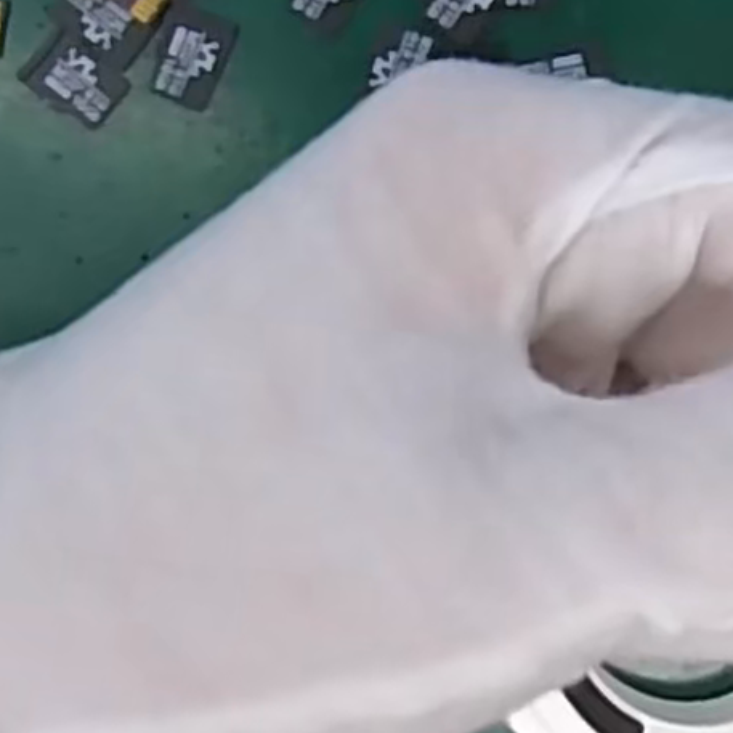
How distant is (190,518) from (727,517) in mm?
49

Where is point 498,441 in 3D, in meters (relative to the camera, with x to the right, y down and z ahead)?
(0.012, 0.007, 0.109)

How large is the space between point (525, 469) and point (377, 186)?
0.103 ft

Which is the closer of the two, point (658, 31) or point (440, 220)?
point (440, 220)

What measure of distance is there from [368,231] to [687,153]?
33 millimetres

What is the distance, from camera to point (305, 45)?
0.586 feet

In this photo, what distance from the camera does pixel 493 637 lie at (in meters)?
0.103

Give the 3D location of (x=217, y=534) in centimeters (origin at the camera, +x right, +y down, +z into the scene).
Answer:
(-1.4, 1.6, 11.2)

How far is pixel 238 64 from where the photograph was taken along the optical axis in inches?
7.07

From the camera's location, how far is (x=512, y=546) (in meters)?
0.103

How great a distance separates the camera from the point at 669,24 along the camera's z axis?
0.178m

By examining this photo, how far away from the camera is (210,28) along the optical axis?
17.8 centimetres

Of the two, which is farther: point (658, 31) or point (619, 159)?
point (658, 31)

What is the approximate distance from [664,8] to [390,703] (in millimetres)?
119

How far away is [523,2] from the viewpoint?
0.177 metres

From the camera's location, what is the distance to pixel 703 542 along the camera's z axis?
0.102 meters

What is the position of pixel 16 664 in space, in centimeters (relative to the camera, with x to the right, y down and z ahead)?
(-3.4, 2.9, 11.6)

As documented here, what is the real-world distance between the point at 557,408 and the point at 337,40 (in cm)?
8.9

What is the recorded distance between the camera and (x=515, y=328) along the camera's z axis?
117 millimetres

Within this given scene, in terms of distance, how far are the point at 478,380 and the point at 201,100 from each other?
0.295 feet
